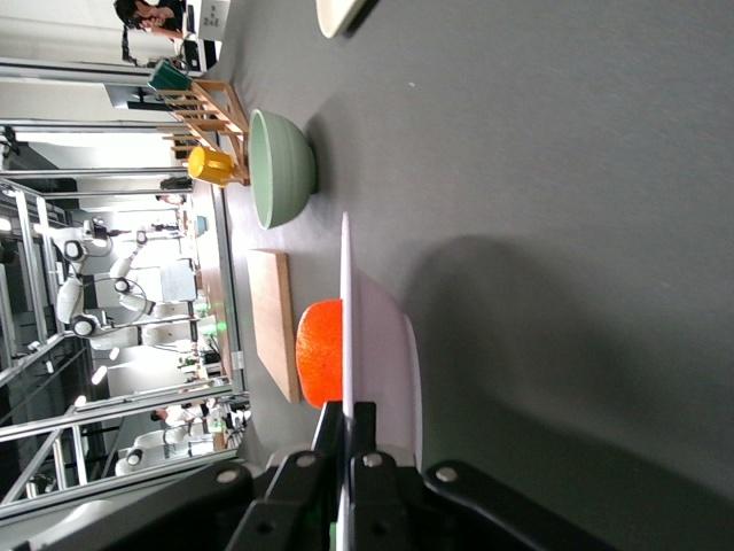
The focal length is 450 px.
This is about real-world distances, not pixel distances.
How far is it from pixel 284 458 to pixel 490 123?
18.2 cm

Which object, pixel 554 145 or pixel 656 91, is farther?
pixel 554 145

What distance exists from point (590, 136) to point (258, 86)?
695mm

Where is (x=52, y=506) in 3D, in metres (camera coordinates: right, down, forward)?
(-0.874, 0.629, 1.207)

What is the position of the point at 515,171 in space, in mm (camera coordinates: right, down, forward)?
(68, -50, 208)

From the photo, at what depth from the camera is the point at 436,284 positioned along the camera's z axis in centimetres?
28.3

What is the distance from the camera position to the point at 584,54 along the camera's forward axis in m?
0.168

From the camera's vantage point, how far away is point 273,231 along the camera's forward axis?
29.37 inches

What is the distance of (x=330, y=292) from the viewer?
493 mm

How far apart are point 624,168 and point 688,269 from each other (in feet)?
0.136

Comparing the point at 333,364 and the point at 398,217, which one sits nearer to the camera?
the point at 333,364

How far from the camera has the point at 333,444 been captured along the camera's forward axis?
13.1 centimetres

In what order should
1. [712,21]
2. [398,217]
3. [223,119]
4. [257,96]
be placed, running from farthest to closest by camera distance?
[223,119]
[257,96]
[398,217]
[712,21]

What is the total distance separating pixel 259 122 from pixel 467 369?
0.386m

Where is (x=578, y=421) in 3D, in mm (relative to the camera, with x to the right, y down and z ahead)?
(88, 61, 188)

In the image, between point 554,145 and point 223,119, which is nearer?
point 554,145

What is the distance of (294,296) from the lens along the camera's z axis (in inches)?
26.05

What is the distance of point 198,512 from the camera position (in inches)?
3.88

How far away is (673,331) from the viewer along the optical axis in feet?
0.483

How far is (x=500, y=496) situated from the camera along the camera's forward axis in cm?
10.1

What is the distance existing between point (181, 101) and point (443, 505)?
1081mm

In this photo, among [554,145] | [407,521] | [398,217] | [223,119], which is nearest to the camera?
[407,521]

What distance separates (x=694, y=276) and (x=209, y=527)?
0.157 m
